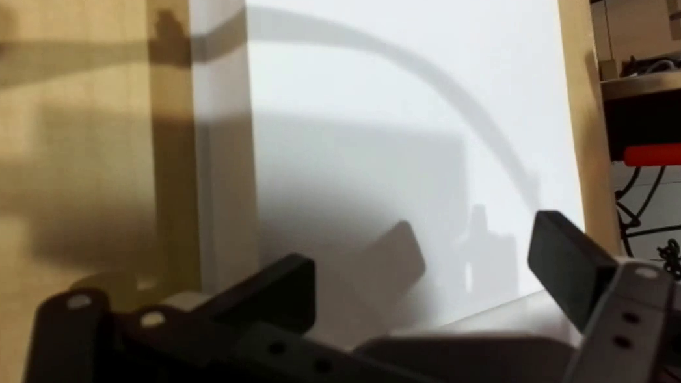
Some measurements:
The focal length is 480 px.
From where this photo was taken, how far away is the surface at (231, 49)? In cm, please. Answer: about 14.2 cm
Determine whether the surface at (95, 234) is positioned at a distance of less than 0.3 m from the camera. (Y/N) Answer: Y
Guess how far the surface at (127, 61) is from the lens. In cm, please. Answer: about 13.7 cm
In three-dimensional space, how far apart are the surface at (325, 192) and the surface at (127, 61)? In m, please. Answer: about 0.072 m
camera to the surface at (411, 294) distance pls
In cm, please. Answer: about 17.9 cm
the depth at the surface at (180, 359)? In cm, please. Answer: about 9.1 cm
